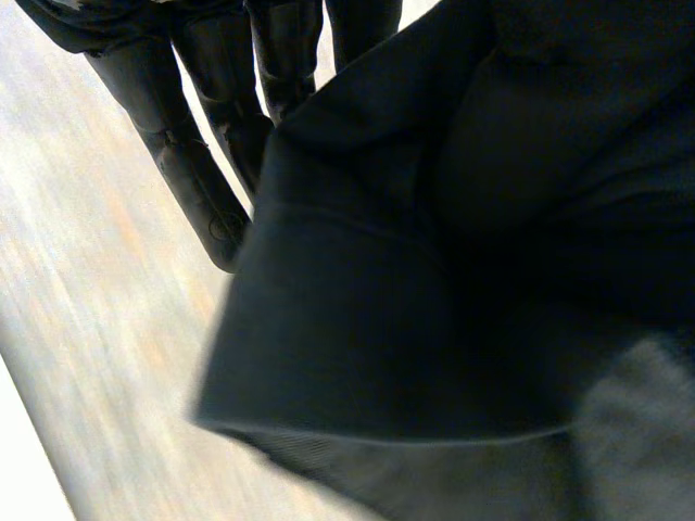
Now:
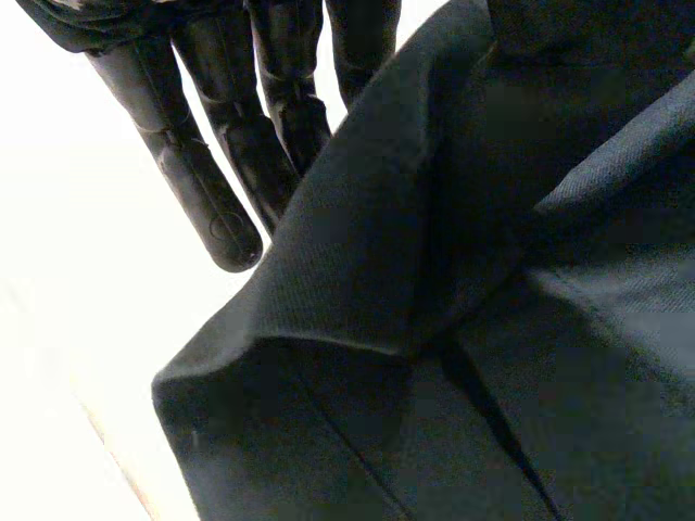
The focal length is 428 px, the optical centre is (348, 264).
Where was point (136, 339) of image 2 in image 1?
[106, 390]
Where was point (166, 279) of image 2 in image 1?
[137, 332]
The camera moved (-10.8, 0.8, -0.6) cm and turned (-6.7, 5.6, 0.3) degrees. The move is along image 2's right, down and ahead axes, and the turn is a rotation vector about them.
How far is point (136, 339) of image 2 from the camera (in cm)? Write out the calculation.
Match in image 1: (106, 390)
Lens distortion: small
Without the rotation = (106, 390) rotated by (6.7, -5.6, -0.3) degrees = (56, 345)
Shift in x = 56 - 136 = -80 px
Pixels from centre = 56 - 348 = -292 px
Depth = (focal length * move right - pixels from centre * move ahead) / shift = (428 * (-10.8) - (-292) * (-0.6)) / (-80) = (-4622.4 - 175.2) / (-80) = -4797.6 / (-80) = 60.0 cm
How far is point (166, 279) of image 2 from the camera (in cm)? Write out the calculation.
Match in image 1: (137, 332)
Lens distortion: small
Without the rotation = (137, 332) rotated by (6.7, -5.6, -0.3) degrees = (85, 285)
Shift in x = 85 - 166 = -81 px
Pixels from centre = 85 - 348 = -263 px
Depth = (focal length * move right - pixels from centre * move ahead) / shift = (428 * (-10.8) - (-263) * (-0.6)) / (-81) = (-4622.4 - 157.8) / (-81) = -4780.2 / (-81) = 59.0 cm
